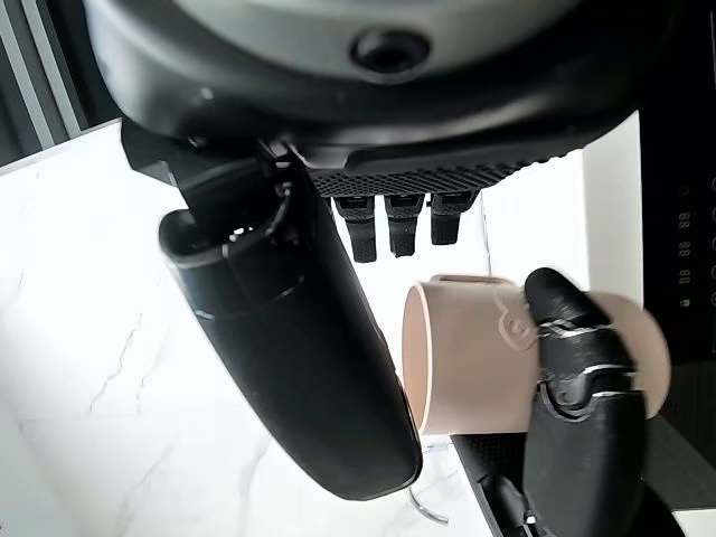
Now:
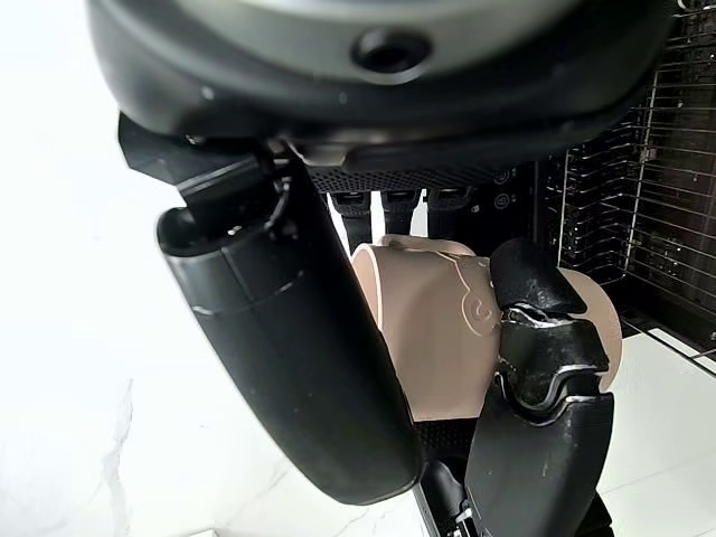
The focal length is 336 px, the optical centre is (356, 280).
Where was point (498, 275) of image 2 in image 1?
moved
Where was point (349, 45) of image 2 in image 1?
on the gripper
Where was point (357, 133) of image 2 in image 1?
on the gripper
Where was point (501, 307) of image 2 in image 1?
moved
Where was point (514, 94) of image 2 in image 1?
on the gripper
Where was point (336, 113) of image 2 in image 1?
on the gripper
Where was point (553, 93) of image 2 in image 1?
on the gripper
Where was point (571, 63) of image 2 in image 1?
on the gripper
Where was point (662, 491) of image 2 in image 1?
out of view
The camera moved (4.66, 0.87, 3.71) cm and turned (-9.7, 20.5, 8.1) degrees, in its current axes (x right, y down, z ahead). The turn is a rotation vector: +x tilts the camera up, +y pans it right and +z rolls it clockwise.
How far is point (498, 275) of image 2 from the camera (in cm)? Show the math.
Match in image 1: it moved, so can't triangulate
Estimated depth ≈ 9.7 cm
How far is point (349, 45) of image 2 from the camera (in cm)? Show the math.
Match in image 1: it moves with the camera, so can't triangulate
Estimated depth ≈ 4.1 cm
